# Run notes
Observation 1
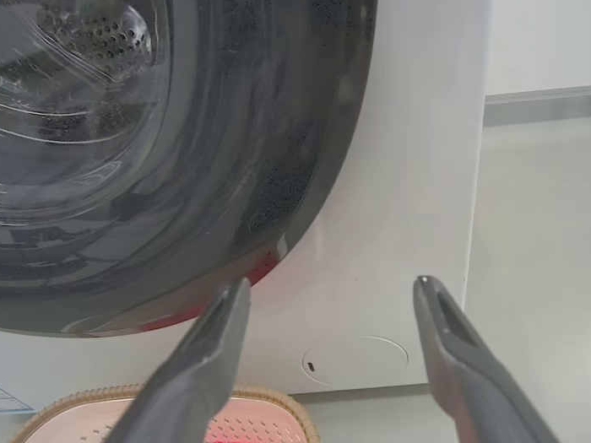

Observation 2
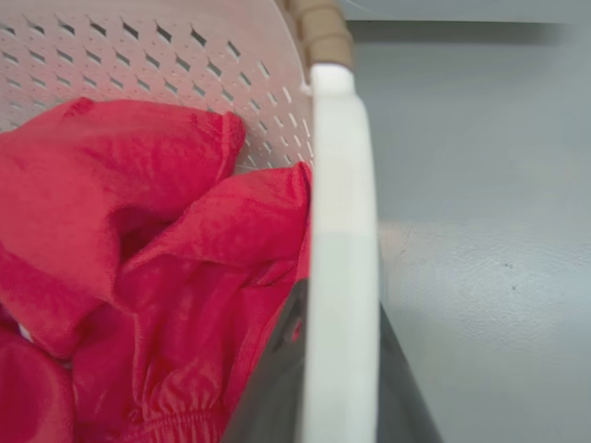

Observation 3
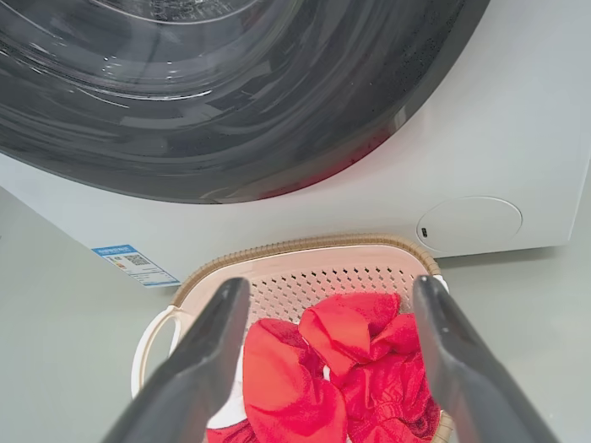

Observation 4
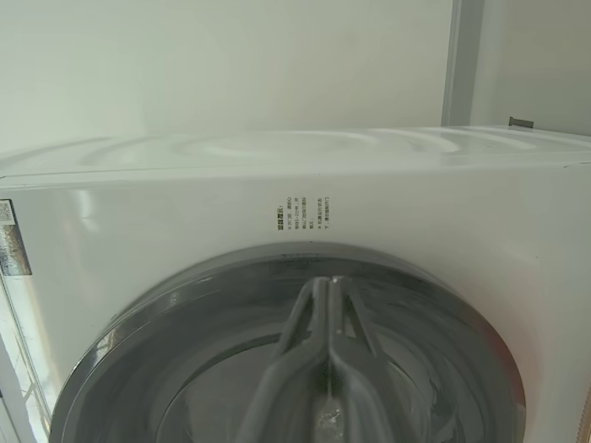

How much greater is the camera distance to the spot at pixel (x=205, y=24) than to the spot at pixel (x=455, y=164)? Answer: approx. 22.5 inches
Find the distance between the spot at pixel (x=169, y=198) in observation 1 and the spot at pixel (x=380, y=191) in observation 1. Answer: approx. 5.4 inches
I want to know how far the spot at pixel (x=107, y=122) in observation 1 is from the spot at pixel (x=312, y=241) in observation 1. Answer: approx. 6.2 inches
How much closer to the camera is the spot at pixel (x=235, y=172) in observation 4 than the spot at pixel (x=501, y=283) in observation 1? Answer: 7.6 inches
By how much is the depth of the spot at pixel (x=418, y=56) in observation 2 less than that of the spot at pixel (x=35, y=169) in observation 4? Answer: 9.4 inches
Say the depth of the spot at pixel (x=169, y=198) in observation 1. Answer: approx. 11.1 inches
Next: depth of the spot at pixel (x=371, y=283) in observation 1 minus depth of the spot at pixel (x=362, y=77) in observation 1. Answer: approx. 4.8 inches
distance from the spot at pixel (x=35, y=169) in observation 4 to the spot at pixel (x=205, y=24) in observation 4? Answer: approx. 24.5 inches
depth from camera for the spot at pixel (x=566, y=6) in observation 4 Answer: approx. 26.6 inches
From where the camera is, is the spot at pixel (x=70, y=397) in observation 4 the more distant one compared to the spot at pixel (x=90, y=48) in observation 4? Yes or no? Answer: no
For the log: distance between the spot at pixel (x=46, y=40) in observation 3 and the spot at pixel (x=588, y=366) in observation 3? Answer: approx. 22.6 inches
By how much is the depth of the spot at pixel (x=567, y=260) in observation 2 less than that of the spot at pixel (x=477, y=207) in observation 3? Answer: 8.5 inches
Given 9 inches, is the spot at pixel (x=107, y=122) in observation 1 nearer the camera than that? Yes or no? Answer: no
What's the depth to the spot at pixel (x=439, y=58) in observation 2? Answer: approx. 8.3 inches
